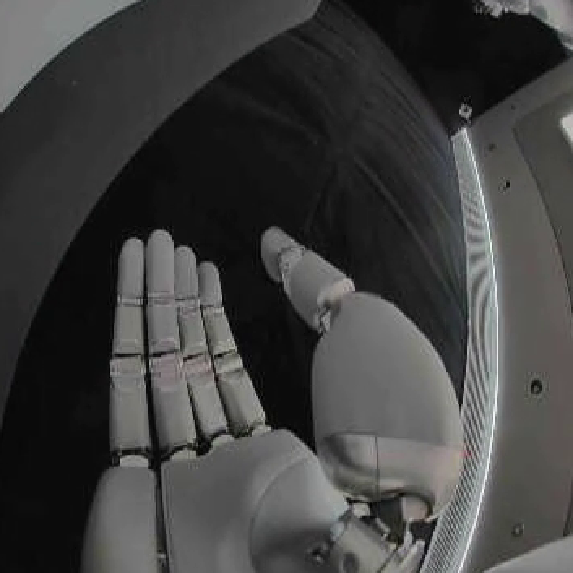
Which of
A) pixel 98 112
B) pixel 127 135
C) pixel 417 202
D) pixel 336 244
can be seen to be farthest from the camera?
pixel 417 202

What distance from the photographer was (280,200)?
74.6 centimetres

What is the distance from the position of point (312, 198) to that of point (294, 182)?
0.288ft

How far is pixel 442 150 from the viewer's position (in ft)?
6.743

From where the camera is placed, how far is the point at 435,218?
60.34 inches

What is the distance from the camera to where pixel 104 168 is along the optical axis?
0.601ft

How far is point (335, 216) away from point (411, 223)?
0.699 m

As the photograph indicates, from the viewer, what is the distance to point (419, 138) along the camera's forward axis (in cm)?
164.1

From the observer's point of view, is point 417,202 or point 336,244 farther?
point 417,202

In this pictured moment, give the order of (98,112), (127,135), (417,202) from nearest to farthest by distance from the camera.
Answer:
(98,112), (127,135), (417,202)

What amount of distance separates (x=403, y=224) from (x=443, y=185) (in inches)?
47.65

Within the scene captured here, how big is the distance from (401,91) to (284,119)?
5.502 ft

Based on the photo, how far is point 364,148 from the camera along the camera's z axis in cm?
108.5

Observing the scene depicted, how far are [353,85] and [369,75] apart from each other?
14.61 inches

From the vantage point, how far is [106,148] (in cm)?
17.1

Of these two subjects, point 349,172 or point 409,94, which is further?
point 409,94

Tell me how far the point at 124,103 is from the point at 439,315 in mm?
1725

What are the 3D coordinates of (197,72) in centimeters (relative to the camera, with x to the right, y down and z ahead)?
(-12.7, -25.9, 25.5)

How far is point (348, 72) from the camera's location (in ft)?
3.805

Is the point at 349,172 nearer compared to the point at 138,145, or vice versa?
the point at 138,145

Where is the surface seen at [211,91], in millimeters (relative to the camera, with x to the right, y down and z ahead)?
(-257, -570, 655)

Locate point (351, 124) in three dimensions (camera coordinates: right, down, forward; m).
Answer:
(0.358, -0.707, 1.058)

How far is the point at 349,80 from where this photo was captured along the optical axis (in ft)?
3.759
